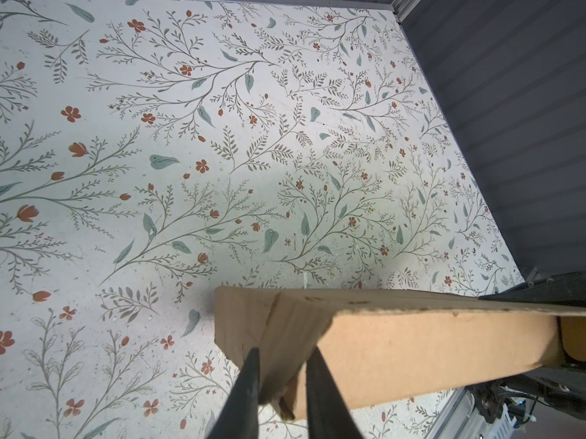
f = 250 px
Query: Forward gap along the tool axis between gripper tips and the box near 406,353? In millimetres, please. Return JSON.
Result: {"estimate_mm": 30}
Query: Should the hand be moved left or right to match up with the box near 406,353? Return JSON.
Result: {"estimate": "right"}
